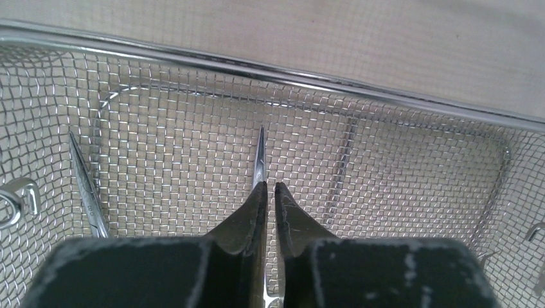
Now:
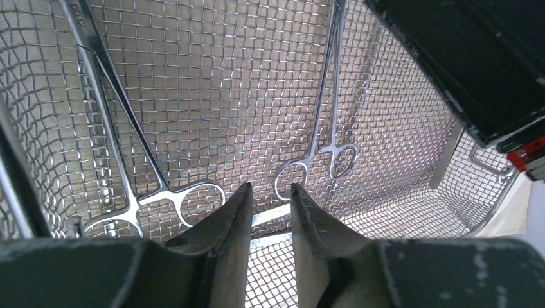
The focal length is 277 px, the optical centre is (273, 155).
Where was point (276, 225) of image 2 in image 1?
out of view
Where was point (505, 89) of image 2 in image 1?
moved
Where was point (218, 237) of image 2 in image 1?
on the gripper
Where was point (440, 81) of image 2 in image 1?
moved
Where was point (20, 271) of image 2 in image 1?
on the gripper
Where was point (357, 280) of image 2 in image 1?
on the gripper
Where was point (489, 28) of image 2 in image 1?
moved
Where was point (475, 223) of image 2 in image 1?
out of view
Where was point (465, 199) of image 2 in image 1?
out of view
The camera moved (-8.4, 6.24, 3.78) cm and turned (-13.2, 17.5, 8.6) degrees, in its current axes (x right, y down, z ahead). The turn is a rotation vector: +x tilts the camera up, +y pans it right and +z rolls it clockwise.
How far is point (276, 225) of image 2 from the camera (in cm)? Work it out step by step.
In image 1: out of view, so can't triangulate
Depth ≈ 20.6 cm
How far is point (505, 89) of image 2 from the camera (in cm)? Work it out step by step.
In image 1: it moved, so can't triangulate
Depth ≈ 9.0 cm
